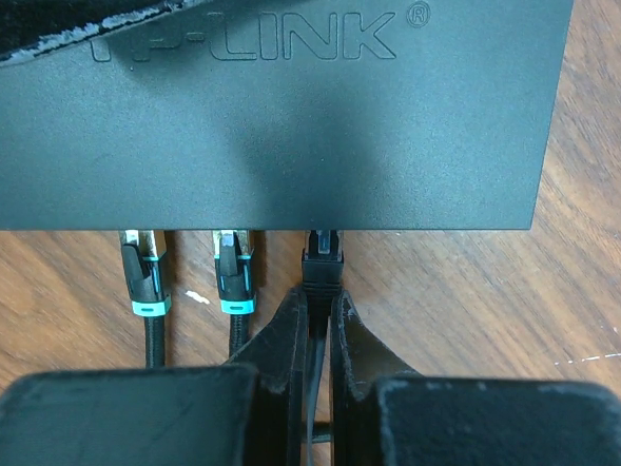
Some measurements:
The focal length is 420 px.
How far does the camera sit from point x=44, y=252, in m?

0.149 m.

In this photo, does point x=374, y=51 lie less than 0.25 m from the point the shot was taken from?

Yes.

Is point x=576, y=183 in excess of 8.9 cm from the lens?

Yes.

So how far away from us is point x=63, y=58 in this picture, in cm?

10.3 cm.

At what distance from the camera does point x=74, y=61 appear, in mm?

104 mm.

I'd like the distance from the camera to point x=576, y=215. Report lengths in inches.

5.4 in.

